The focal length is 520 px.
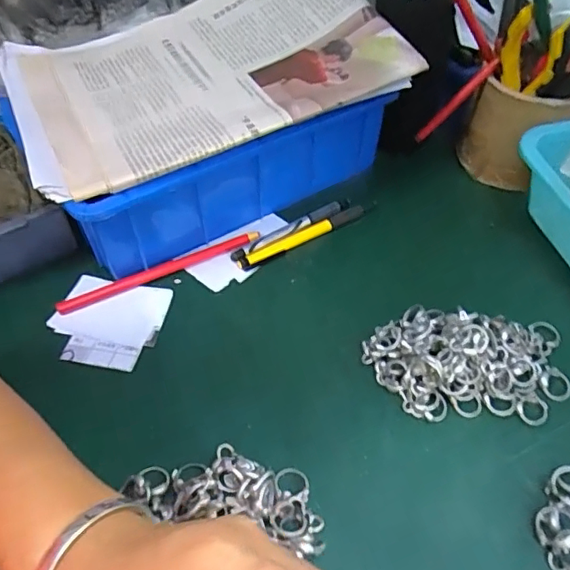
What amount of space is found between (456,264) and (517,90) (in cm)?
15.2

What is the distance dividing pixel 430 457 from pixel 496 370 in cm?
7.2

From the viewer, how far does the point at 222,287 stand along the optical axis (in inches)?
16.59

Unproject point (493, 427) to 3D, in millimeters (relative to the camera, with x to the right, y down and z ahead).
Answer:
(134, 91, 334)

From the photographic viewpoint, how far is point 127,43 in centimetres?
47.3

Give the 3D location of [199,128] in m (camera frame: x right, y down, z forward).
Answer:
(-0.065, -0.119, 0.394)

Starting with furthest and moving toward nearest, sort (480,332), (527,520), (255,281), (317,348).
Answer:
(255,281), (317,348), (480,332), (527,520)

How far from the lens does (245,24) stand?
44.9cm

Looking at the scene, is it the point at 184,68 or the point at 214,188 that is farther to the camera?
the point at 184,68

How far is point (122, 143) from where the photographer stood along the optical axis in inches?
15.36

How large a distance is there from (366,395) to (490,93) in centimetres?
27.7

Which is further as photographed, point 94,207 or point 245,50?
point 245,50

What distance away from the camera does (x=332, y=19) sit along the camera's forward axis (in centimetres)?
42.3

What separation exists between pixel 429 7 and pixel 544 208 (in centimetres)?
18.8

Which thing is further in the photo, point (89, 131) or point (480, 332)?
point (89, 131)

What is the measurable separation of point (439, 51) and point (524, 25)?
0.262 feet

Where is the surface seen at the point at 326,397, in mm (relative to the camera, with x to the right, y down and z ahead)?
(28, 77, 354)

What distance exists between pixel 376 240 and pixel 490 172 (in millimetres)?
133

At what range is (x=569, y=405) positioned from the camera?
13.58 inches

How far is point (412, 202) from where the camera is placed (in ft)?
1.566

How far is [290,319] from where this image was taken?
1.294ft

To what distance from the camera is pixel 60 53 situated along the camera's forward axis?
476mm

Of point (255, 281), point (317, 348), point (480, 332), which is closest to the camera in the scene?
point (480, 332)
